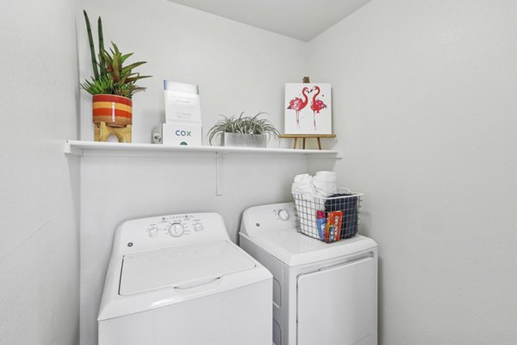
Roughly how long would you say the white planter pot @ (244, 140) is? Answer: 0.24 m
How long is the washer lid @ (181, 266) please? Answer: 0.51 m
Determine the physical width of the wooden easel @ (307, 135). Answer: 0.35 m
